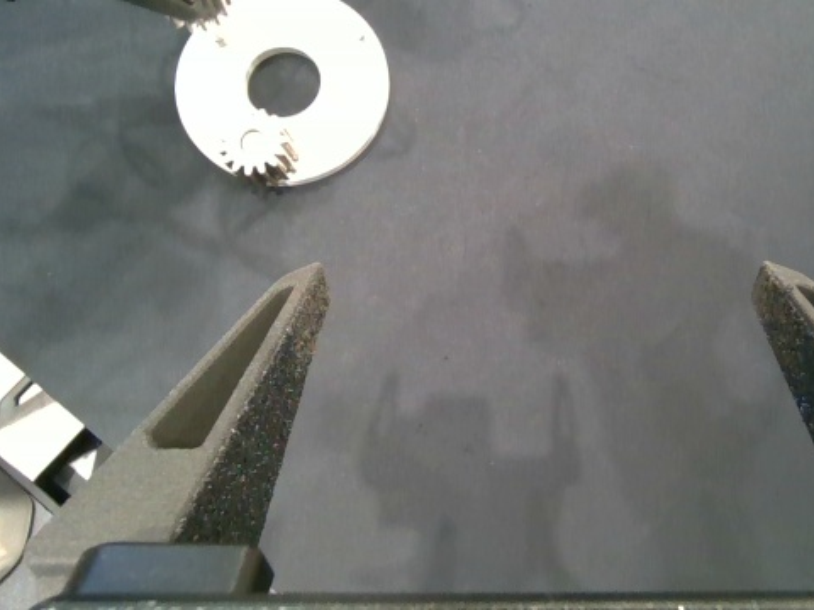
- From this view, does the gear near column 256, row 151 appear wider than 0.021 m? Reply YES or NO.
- YES
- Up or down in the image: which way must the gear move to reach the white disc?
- Up
